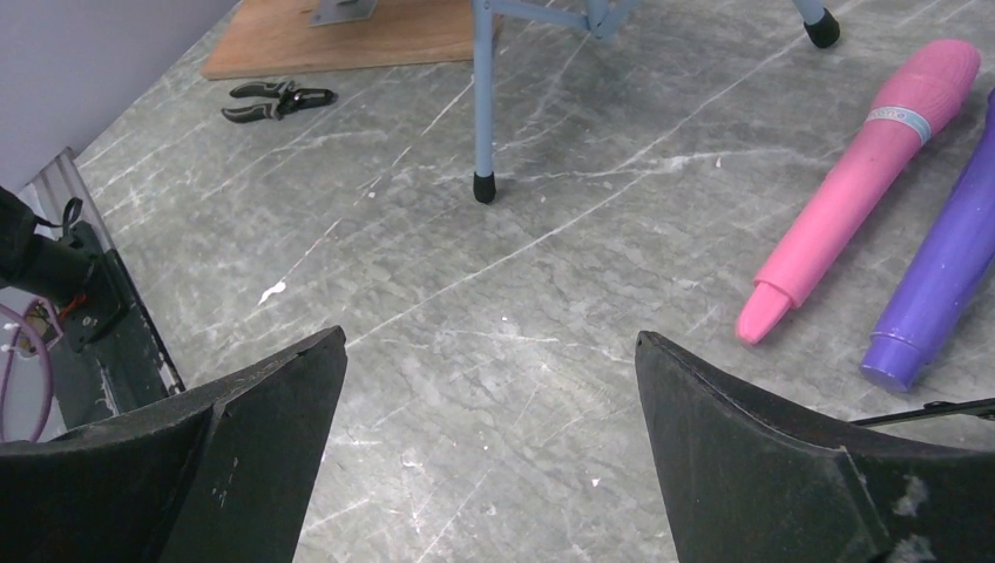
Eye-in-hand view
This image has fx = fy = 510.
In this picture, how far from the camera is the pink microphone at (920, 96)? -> 314 millimetres.
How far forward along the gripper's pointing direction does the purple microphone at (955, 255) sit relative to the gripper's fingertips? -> 111 millimetres.
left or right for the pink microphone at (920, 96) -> Right.
